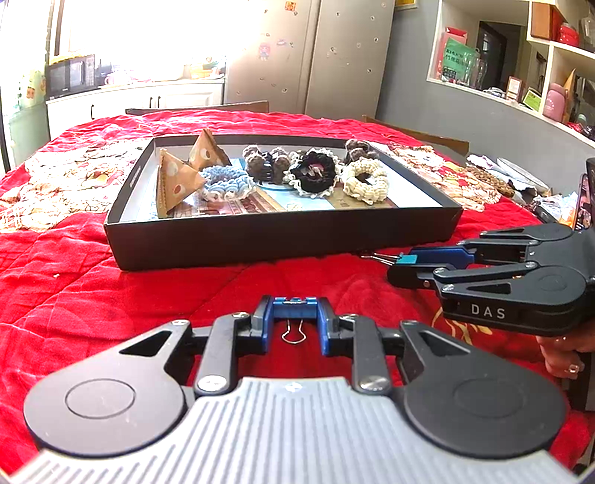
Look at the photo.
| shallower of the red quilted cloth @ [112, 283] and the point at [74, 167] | the red quilted cloth @ [112, 283] |
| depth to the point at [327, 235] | 21.0 centimetres |
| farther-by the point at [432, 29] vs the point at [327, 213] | 85.0 centimetres |
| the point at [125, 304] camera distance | 15.1 centimetres |
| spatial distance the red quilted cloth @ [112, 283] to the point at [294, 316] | 13.1 centimetres |
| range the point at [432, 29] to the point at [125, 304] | 170.6 centimetres |
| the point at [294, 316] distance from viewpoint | 13.1 centimetres |
